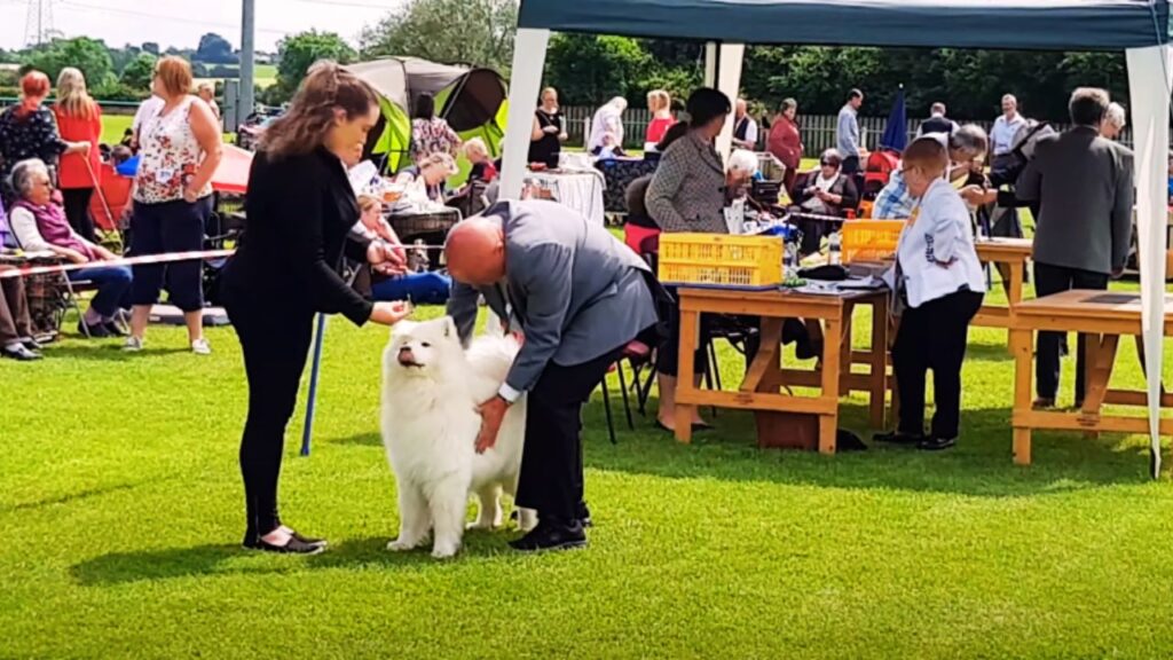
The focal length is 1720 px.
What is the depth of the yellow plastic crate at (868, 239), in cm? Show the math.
Edge pixels: (840, 241), (898, 241)
True span ≈ 34.9 cm
Span in pixels = 898 − 840 = 58 px
Distance = focal length × true span / span in pixels = 1720 × 34.9 / 58 = 1035.0 cm
